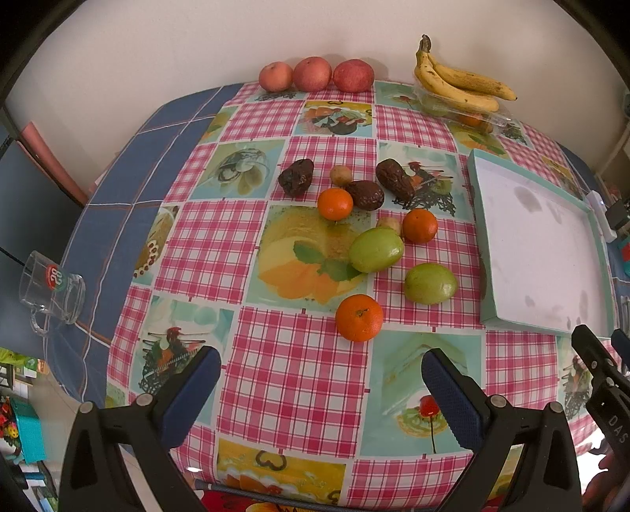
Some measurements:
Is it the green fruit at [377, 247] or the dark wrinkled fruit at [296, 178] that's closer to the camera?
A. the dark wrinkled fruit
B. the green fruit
B.
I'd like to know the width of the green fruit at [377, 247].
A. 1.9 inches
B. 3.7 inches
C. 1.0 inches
A.
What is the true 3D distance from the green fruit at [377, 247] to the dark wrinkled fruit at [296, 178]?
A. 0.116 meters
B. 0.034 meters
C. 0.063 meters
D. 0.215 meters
A.
